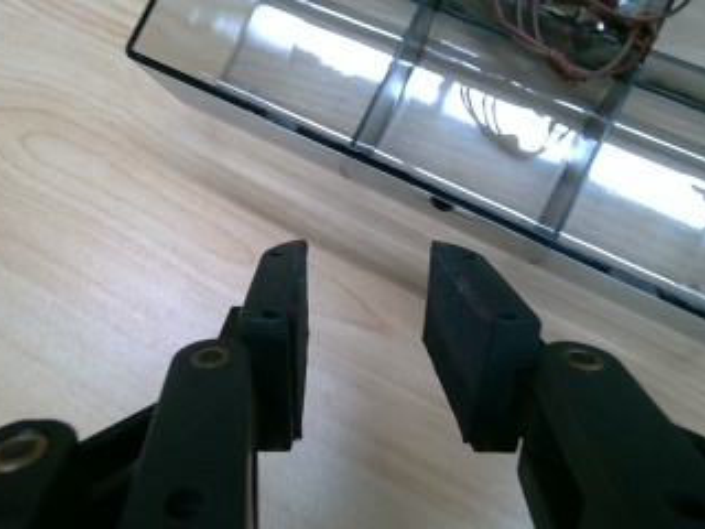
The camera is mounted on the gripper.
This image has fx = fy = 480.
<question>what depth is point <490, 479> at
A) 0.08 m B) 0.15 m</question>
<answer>B)</answer>
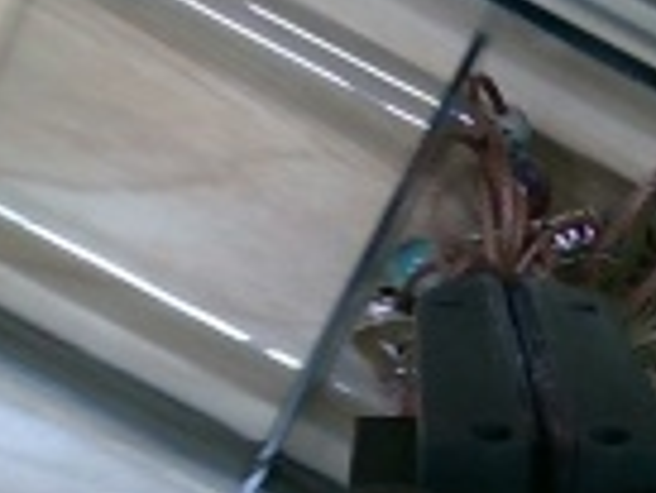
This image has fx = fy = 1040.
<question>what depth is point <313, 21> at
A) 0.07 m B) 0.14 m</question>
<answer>B)</answer>
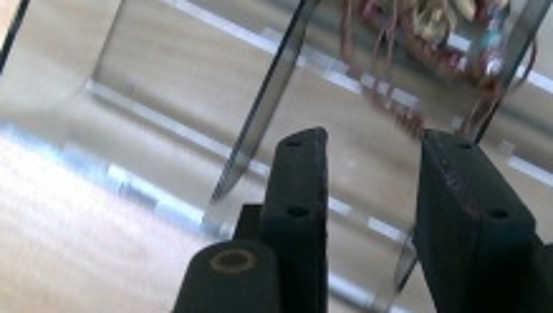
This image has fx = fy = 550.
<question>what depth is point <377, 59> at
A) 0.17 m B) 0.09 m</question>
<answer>A)</answer>
